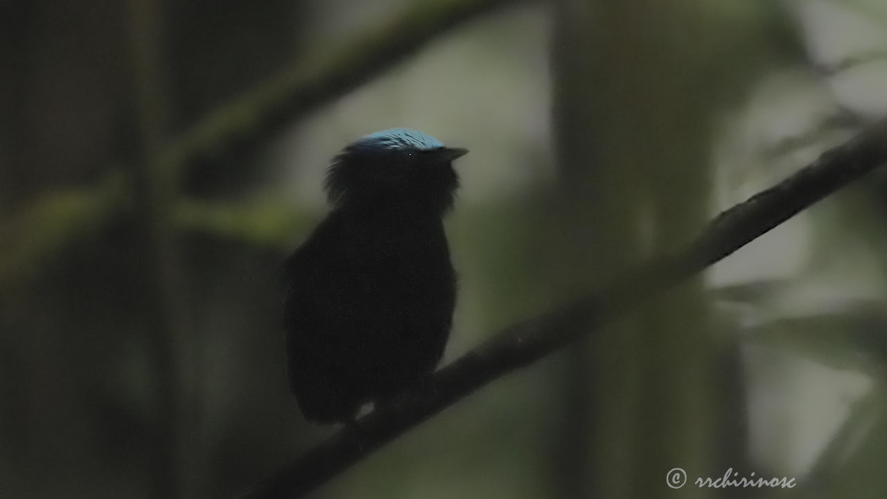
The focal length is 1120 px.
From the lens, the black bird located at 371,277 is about 28.4 cm away.
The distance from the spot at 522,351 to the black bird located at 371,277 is 4.2 cm.
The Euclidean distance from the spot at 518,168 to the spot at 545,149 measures 0.9 cm.
